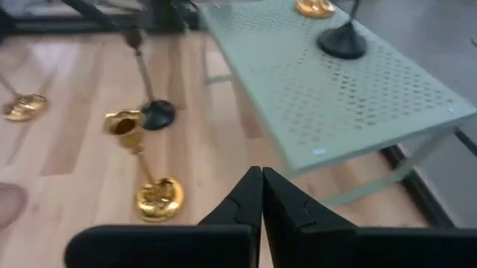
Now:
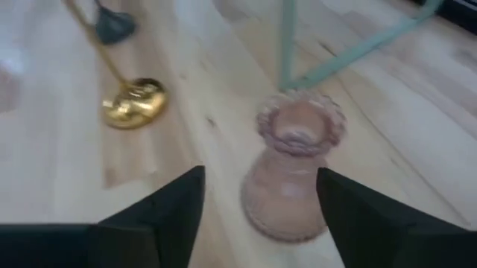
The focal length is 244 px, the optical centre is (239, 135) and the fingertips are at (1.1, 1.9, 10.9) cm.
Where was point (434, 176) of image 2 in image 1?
out of view
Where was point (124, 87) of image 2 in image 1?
[152, 188]
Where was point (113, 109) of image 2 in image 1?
[141, 203]
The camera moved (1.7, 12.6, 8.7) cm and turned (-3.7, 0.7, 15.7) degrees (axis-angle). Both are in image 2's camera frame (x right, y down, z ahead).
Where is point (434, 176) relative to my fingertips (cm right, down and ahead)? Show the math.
In image 1: out of view, so can't triangulate
Depth: about 17.8 cm
Right of the camera: about 14.4 cm
Down from the camera: about 3.0 cm
Offset = (right, down, depth) - fingertips = (14.4, 3.0, 17.8) - (1.1, 1.9, 10.9) = (13.3, 1.1, 6.9) cm
Between the fingers? no
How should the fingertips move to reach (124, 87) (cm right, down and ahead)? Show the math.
In image 1: (152, 188)
Lens distortion: small
Without the rotation = (152, 188) rotated by (3.7, -0.7, -15.7) degrees = (165, 194)
Disparity in y = 194 - 87 = 107 px
Pixels from centre = 194 - 135 = 59 px
Depth = (focal length * move down - pixels from centre * move ahead) / disparity = (244 * 12.6 - 59 * 8.7) / 107 = (3074.4 - 513.3) / 107 = 2561.1 / 107 = 23.9 cm
Right of the camera = (x - centre x) * depth / focal length = (124 - 239) * 23.9 / 244 = -11.3 cm
Down from the camera = (y - centre y) * depth / focal length = (87 - 135) * 23.9 / 244 = -4.7 cm
Offset = (right, down, depth) - fingertips = (-11.3, -4.7, 23.9) - (1.1, 1.9, 10.9) = (-12.4, -6.6, 13.0) cm
Between the fingers? no
